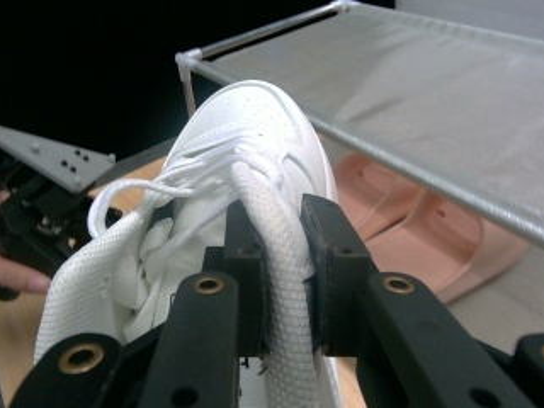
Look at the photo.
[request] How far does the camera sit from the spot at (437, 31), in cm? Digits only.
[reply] 42
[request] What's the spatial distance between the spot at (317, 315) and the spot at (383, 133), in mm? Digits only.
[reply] 222
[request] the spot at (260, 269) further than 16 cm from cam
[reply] no
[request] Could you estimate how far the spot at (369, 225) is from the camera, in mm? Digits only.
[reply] 418
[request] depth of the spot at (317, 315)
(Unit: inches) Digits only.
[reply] 3
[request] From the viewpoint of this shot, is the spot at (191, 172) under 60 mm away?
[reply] no
